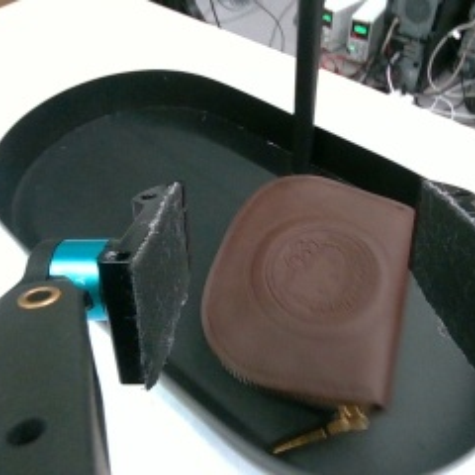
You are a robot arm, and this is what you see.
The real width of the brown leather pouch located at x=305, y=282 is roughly 8cm.
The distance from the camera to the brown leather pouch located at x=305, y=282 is 18cm.
